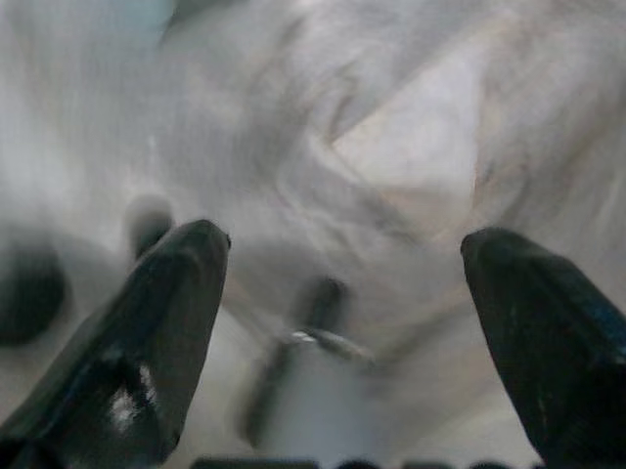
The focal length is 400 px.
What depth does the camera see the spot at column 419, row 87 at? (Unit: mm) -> about 625 mm
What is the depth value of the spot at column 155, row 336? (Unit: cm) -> about 6.3 cm
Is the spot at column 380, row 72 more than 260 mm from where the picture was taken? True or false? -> true
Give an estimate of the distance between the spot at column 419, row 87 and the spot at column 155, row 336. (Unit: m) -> about 0.643 m
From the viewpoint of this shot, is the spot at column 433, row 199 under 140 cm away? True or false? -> true
